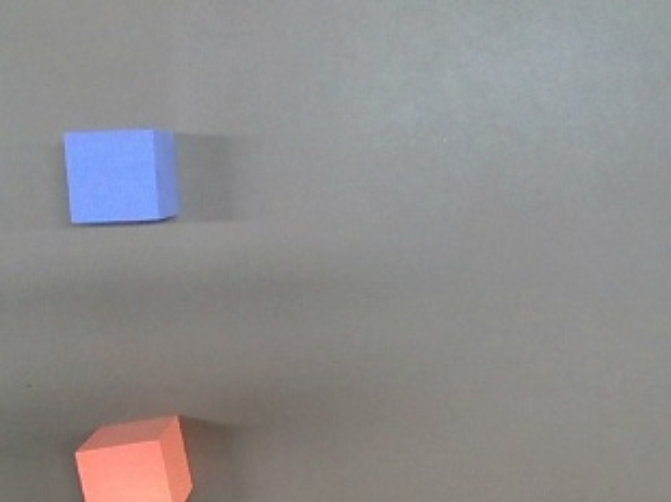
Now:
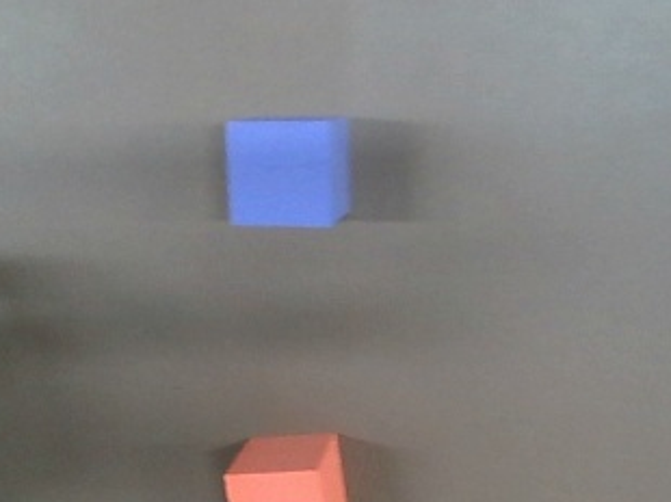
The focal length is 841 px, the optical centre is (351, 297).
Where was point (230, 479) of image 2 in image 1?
[80, 455]
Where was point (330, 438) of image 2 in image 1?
[171, 419]
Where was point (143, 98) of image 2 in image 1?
out of view
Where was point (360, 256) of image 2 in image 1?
[190, 252]
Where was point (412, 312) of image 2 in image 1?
[238, 299]
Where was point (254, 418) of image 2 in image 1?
[102, 407]
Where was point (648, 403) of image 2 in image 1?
[442, 365]
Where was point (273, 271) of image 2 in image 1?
[114, 270]
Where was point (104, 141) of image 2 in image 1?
out of view
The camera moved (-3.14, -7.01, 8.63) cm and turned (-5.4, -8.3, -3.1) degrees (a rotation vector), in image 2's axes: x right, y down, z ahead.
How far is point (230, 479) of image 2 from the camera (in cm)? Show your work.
Same point in image 1: (80, 455)
Lens distortion: small
Corrected for the turn = (80, 455) rotated by (5.4, 8.3, 3.1) degrees = (206, 359)
Parallax in y = 359 − 479 = -120 px
Pixels from centre = 359 − 297 = 62 px
Depth = (focal length × move down − pixels from centre × move ahead) / parallax = (841 × (-7.01) − 62 × 8.63) / (-120) = (-5895.41 − 535.06) / (-120) = -6430.47 / (-120) = 53.6 cm
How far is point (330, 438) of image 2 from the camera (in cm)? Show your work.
Same point in image 1: (171, 419)
Lens distortion: small
Corrected for the turn = (171, 419) rotated by (5.4, 8.3, 3.1) degrees = (292, 331)
Parallax in y = 331 − 438 = -107 px
Pixels from centre = 331 − 297 = 34 px
Depth = (focal length × move down − pixels from centre × move ahead) / parallax = (841 × (-7.01) − 34 × 8.63) / (-107) = (-5895.41 − 293.42) / (-107) = -6188.83 / (-107) = 57.8 cm
